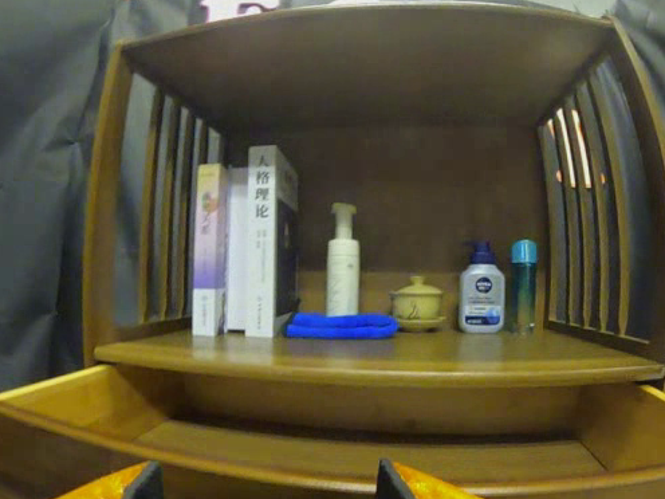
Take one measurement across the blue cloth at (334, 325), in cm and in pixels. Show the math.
Actual size ≈ 12.9 cm
Opposite edges: (289, 325), (396, 327)
Size in pixels = sqrt((396 - 289)^2 + (327 - 325)^2) = 107 px
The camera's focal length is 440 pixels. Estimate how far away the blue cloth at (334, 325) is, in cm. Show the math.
Distance from the camera = focal length * actual size / size in pixels = 440 * 12.9 / 107 = 53.0 cm
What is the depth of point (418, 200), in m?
0.653
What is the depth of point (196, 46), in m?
0.405
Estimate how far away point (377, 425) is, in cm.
45.0
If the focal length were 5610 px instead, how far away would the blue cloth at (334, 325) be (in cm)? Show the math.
Distance from the camera = focal length * actual size / size in pixels = 5610 * 12.9 / 107 = 676.3 cm
